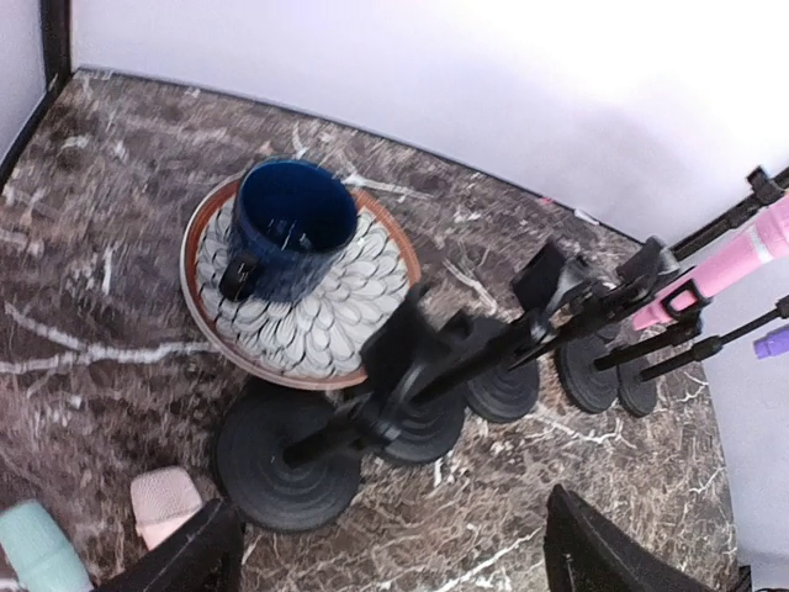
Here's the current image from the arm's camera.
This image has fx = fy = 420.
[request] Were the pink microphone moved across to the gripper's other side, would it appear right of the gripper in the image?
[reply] No.
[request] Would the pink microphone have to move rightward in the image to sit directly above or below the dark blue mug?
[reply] No.
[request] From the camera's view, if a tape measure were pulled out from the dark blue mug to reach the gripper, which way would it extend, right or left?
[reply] Right.
